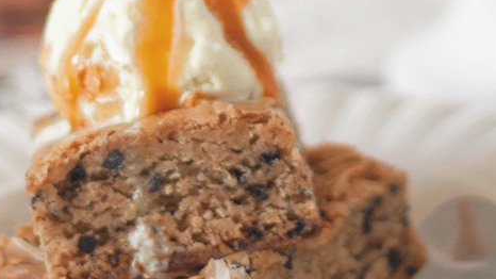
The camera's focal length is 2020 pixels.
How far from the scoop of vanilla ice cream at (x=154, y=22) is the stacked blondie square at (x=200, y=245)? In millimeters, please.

52 mm

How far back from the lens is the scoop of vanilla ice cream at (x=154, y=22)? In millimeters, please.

466 mm

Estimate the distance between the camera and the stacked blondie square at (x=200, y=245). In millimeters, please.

456 mm

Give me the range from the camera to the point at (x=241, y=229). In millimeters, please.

457 mm

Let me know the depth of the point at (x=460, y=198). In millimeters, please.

495 mm

